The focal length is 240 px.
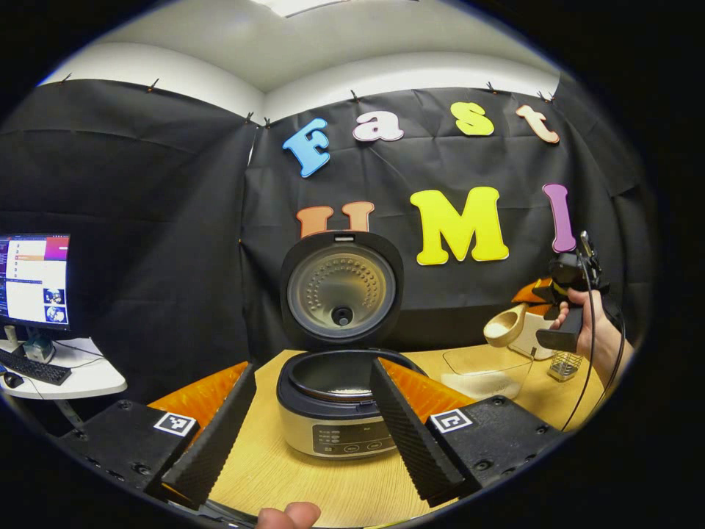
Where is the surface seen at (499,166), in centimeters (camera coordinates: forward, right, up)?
(66.5, 56.4, 40.5)

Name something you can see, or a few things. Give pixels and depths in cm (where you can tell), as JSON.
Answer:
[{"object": "rice cooker", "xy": [335, 408], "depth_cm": 22.2}, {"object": "glass container", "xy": [485, 371]}]

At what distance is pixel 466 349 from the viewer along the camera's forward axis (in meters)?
0.691

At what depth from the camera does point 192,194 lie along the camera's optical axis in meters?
0.755

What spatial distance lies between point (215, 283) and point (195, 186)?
0.487m

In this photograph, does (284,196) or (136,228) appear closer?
(136,228)

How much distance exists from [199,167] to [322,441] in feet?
3.661

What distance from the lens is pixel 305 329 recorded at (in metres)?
0.409

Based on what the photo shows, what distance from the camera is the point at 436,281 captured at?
73.5cm

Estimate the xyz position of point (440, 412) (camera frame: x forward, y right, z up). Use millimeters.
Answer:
(79, 43, -74)

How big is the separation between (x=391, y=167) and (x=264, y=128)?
0.835m

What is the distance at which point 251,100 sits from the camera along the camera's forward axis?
1446 mm

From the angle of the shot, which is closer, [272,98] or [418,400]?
[418,400]

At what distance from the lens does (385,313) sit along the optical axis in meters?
0.425

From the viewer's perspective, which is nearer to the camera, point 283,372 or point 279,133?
point 283,372

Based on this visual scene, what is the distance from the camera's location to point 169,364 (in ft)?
1.986

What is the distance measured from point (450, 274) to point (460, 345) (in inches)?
11.60

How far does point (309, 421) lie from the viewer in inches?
8.11
